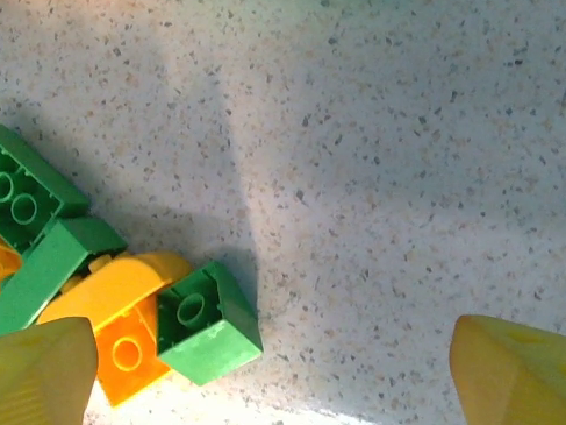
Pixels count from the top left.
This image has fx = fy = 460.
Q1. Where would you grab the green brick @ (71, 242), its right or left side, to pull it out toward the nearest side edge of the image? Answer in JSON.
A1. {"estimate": "left"}

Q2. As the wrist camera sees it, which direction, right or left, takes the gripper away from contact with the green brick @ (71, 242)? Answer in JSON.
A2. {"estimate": "right"}

